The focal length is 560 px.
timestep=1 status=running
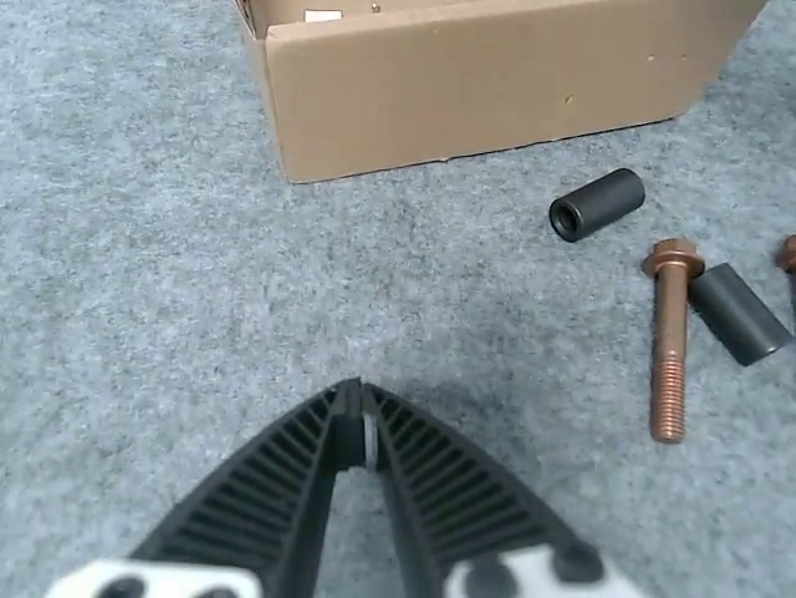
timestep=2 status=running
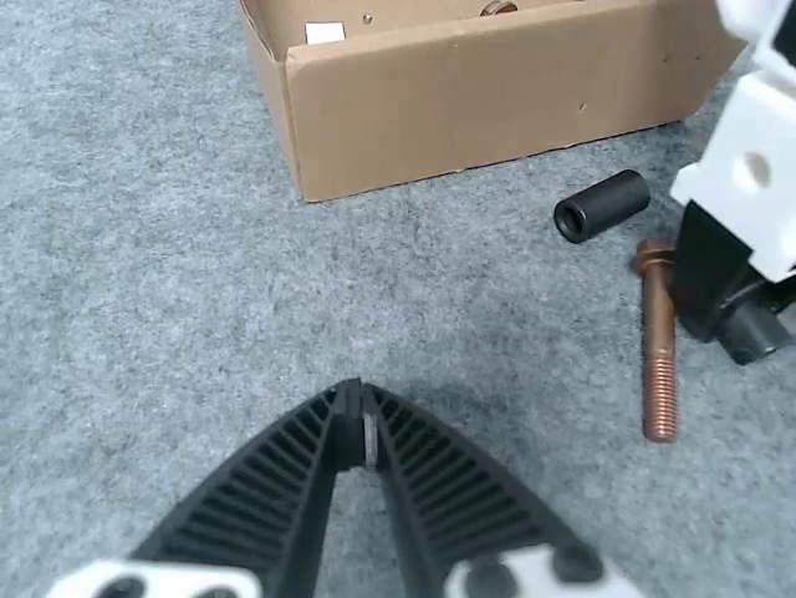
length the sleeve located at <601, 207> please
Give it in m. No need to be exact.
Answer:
0.04
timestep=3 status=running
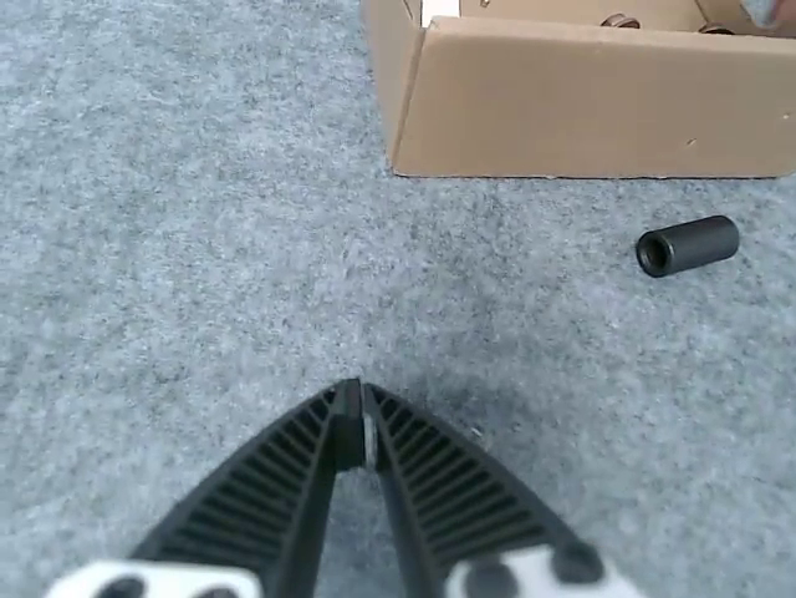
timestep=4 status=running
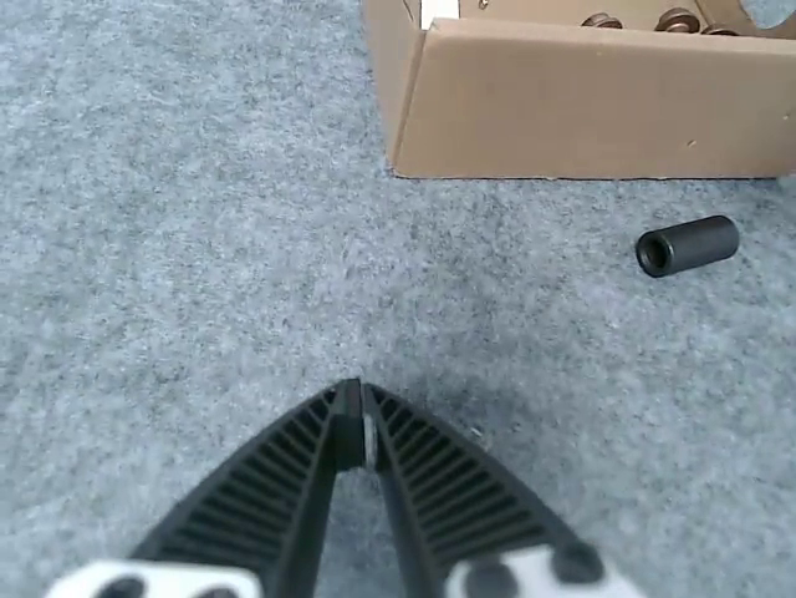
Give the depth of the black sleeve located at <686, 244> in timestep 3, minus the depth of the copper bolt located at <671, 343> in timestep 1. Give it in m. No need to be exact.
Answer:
0.03
